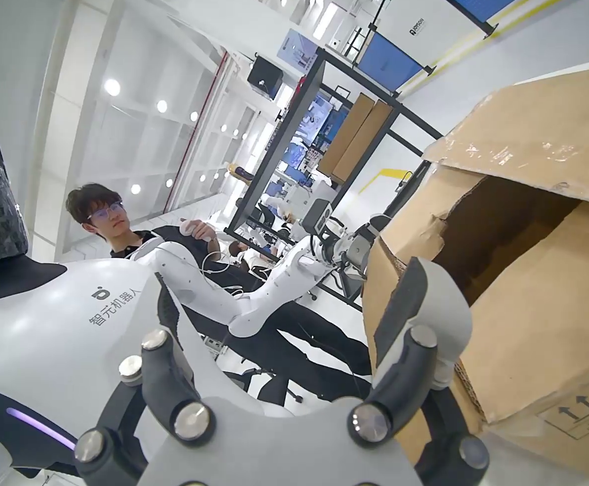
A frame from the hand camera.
> Which is closest to the camera between point <495, 360> and point <250, 2>?
point <495, 360>
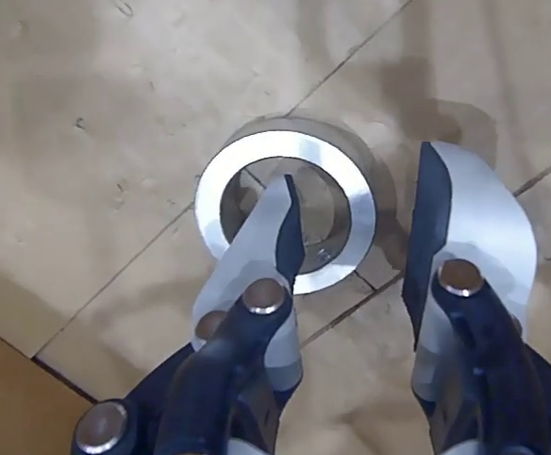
> Which is closest to the camera between point <433, 129> and point <198, 448>?
point <198, 448>
